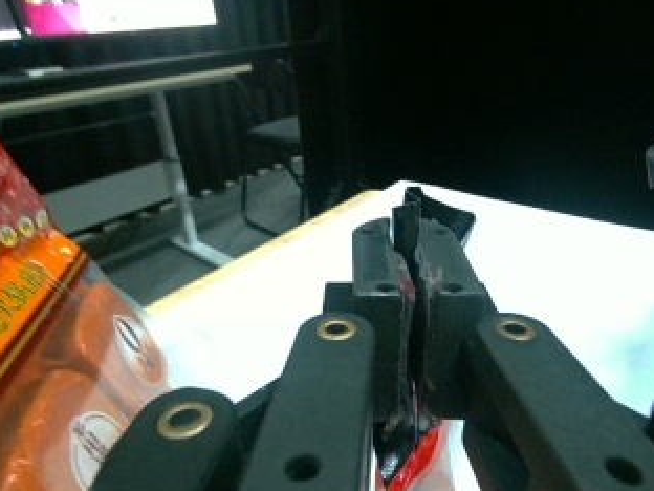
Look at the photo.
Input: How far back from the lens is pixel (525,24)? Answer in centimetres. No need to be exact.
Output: 110 cm
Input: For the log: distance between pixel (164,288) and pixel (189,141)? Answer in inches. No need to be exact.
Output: 37 in
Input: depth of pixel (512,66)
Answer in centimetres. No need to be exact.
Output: 115 cm
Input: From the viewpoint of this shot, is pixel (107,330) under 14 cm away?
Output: no
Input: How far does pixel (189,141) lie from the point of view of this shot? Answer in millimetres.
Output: 2369 mm
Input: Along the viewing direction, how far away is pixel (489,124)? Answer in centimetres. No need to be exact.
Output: 124 cm
